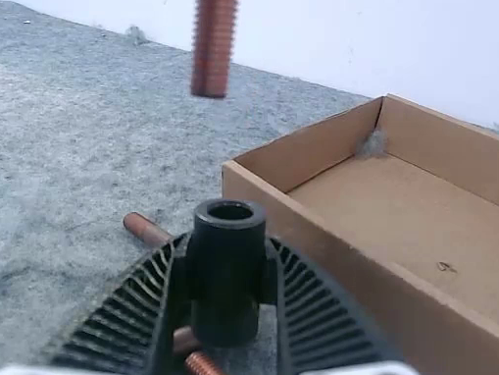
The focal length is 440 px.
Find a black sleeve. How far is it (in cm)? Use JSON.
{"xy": [227, 271], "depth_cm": 11.8}
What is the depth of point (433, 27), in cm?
38.2
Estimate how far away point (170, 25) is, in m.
0.519
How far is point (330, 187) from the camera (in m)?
0.267
